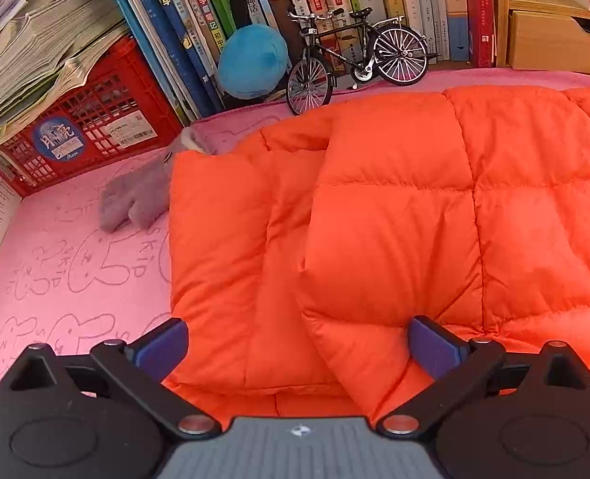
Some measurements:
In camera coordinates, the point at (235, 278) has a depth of 178 mm.
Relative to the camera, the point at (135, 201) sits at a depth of 300 mm.
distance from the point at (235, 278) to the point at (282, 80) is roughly 241 mm
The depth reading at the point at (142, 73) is 302 mm.
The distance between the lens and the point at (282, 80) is 332 mm.
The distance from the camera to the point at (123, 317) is 257 mm.
